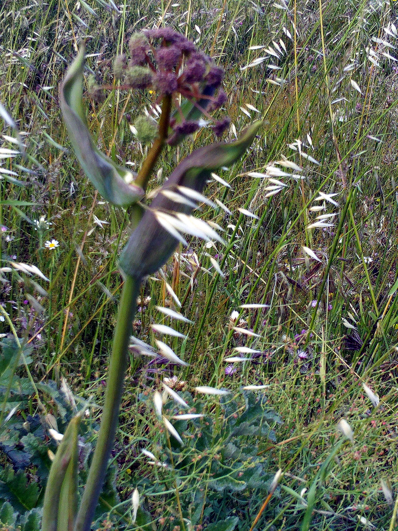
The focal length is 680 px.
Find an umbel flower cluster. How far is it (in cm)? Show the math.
Position in the image: (174, 77)
Edge pixels: (132, 36), (226, 127)
Size in pixels = √((226 − 132)² + (127 − 36)²) = 131 px
Physical size ≈ 8.0 cm
Distance = focal length × physical size / size in pixels = 680 × 8.0 / 131 = 41.5 cm
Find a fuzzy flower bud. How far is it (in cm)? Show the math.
Position in the image: (138, 49)
Edge pixels: (137, 64), (138, 33)
Size in pixels = √((138 − 137)² + (64 − 33)²) = 31 px
Physical size ≈ 1.9 cm
Distance = focal length × physical size / size in pixels = 680 × 1.9 / 31 = 41.7 cm
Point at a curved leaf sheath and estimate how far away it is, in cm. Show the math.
Position in the image: (86, 146)
Edge pixels: (67, 71), (120, 205)
Size in pixels = √((120 − 67)² + (205 − 71)²) = 144 px
Physical size ≈ 8.9 cm
Distance = focal length × physical size / size in pixels = 680 × 8.9 / 144 = 42.0 cm
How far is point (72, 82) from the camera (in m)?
0.42
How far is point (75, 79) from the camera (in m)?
0.42
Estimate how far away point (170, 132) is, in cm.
42.5
